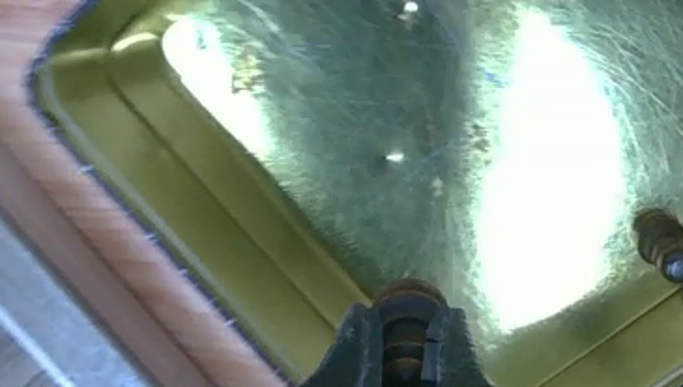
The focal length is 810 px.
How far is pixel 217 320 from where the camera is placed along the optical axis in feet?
0.895

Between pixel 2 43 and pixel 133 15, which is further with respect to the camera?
pixel 2 43

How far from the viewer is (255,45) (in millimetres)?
243

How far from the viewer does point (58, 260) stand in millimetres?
252

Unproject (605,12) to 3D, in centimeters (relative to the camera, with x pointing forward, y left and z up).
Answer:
(22.6, -7.7, 5.3)

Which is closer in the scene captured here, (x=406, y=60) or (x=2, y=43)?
(x=406, y=60)

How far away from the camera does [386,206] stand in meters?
0.250

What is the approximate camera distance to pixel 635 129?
0.767 ft

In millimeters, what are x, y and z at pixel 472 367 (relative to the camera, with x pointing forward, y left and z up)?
(108, -18, -24)

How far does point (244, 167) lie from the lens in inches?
9.95

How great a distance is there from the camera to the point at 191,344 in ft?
0.905

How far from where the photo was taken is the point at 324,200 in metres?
0.252

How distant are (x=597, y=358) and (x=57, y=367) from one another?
0.168m

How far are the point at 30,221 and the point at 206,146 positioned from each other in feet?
0.184

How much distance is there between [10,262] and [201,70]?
79mm

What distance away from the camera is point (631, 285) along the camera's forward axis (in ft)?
0.808

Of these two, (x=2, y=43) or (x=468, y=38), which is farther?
(x=2, y=43)

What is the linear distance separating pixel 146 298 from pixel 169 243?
0.231ft

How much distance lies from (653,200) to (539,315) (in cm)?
5.1

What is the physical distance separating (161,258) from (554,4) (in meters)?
0.147

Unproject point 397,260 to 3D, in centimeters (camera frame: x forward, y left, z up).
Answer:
(25.5, -1.9, -2.1)
